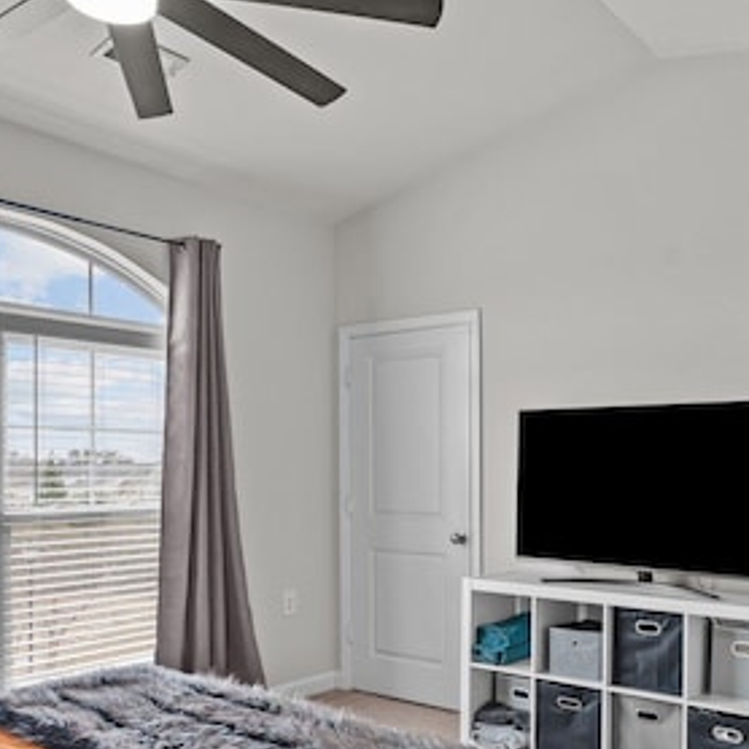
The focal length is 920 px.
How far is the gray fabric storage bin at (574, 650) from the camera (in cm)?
369.3
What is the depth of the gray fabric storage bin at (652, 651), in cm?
346.9
